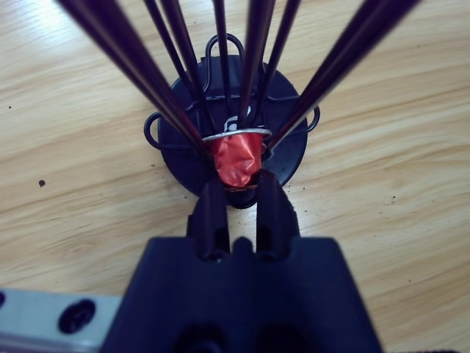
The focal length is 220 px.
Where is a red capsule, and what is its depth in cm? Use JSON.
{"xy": [236, 157], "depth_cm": 11.4}
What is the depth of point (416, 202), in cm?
17.4
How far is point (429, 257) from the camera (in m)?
0.175
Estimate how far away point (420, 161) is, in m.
0.175
